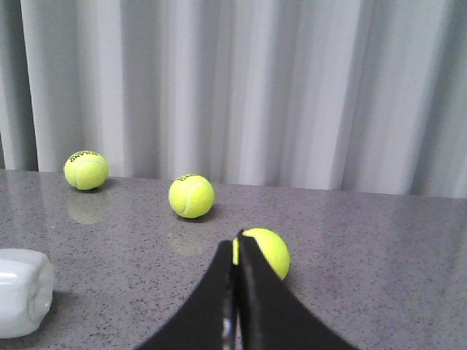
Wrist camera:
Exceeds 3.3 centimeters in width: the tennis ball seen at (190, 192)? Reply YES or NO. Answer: YES
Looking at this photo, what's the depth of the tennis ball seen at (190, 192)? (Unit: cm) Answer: 51.5
